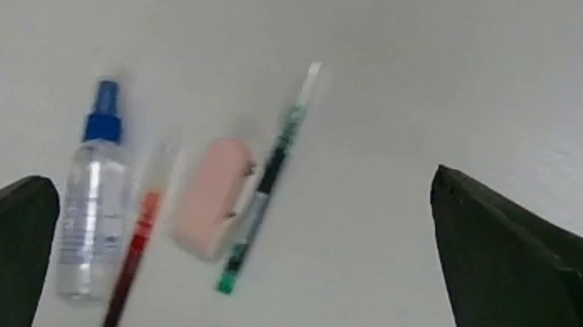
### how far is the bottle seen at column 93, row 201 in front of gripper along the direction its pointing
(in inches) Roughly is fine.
5 in

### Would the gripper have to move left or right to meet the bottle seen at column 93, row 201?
left

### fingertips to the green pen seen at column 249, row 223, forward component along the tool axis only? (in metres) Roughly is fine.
0.10 m

